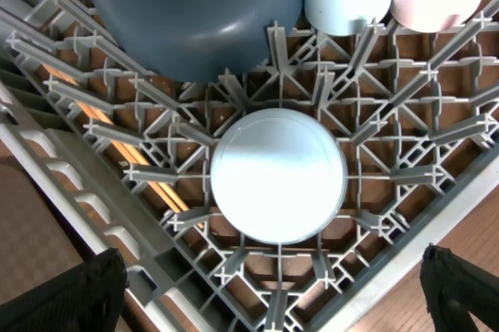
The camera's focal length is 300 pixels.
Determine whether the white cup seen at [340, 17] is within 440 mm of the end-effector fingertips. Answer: Yes
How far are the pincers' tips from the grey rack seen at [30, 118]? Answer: 299 mm
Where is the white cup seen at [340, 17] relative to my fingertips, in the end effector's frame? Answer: Right 60 mm; up 79 mm; forward 205 mm
